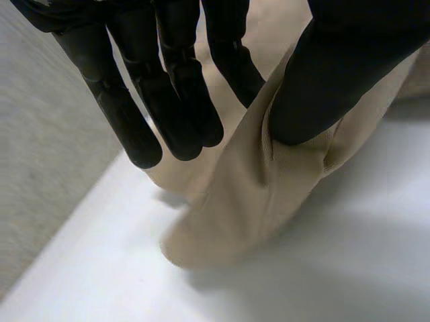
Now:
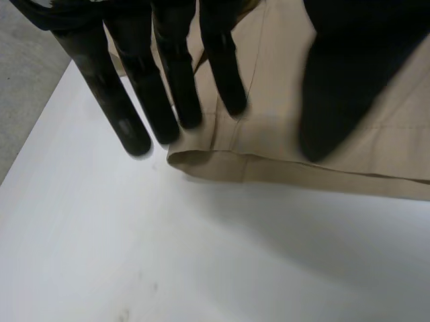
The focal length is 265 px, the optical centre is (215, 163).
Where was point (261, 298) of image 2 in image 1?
out of view
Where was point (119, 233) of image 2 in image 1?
out of view
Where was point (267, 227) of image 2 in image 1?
out of view
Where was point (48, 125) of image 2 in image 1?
[113, 180]
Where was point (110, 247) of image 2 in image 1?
out of view
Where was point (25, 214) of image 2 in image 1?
[62, 292]
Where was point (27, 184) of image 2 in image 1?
[74, 250]
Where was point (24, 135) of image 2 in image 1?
[84, 193]
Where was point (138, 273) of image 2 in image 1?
out of view
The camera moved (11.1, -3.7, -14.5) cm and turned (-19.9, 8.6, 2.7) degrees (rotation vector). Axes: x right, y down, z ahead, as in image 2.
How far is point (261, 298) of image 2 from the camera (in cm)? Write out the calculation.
Same point in image 1: out of view, so can't triangulate
Depth by eye ≈ 24.1 cm
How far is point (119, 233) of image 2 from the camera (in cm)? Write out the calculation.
Same point in image 1: out of view, so can't triangulate
Depth by eye ≈ 36.1 cm
